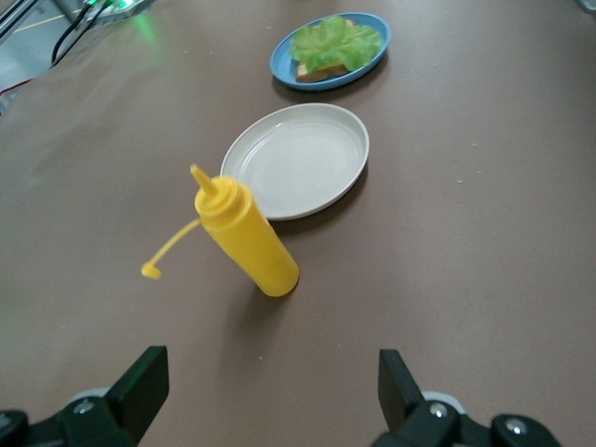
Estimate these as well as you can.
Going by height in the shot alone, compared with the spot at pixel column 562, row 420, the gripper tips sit higher.
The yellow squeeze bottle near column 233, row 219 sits 133 mm from the gripper's fingertips.
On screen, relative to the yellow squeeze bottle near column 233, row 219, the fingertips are lower.
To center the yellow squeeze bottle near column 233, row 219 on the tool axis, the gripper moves 39 mm to the left and 51 mm up.
